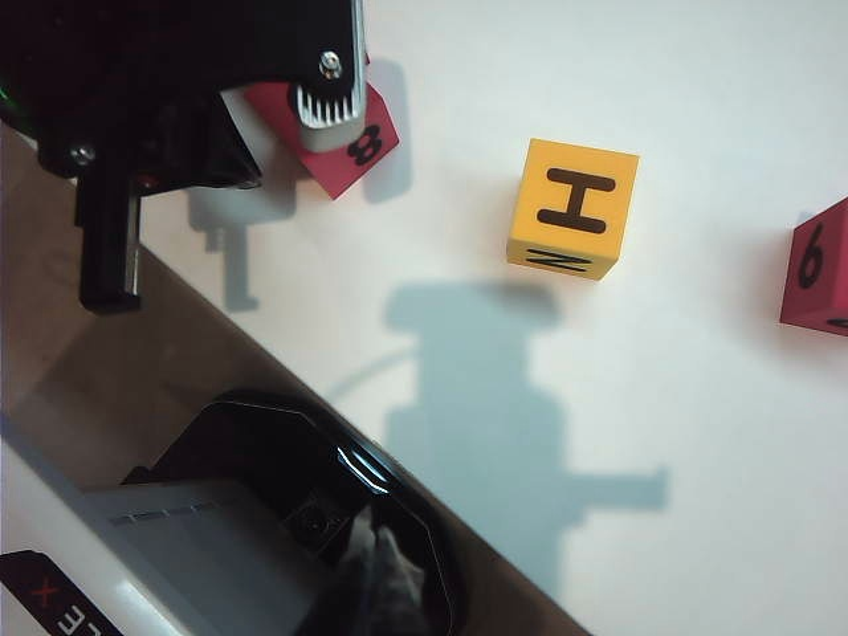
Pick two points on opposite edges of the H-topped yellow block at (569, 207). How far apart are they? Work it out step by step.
Real size ≈ 4.9 cm
Opposite edges: (518, 198), (626, 219)
Size in the image = √((626 − 518)² + (219 − 198)²) = 110 px
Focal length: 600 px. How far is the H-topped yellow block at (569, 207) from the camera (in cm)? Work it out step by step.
Depth = focal length × real size ÷ size in the image = 600 × 4.9 ÷ 110 = 26.7 cm
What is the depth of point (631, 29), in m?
0.327
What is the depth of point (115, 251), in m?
0.205
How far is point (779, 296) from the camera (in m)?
0.306
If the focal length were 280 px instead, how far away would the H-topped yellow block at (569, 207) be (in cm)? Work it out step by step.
Depth = focal length × real size ÷ size in the image = 280 × 4.9 ÷ 110 = 12.5 cm
